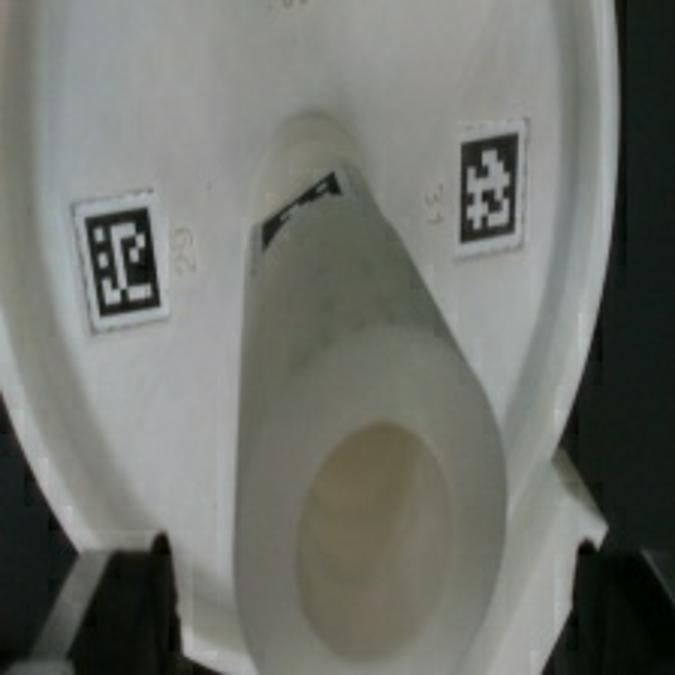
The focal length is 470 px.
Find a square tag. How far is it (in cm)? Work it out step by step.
Position in the image: (116, 236)
Edge pixels: (82, 268), (156, 256)
Apparent size = sqrt((156 - 82)^2 + (268 - 256)^2) = 75 px
Real size ≈ 2.4 cm
Depth = focal length * real size / apparent size = 470 * 2.4 / 75 = 15.0 cm
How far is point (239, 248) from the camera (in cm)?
16.4
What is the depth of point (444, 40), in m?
0.157
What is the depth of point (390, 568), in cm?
8.5
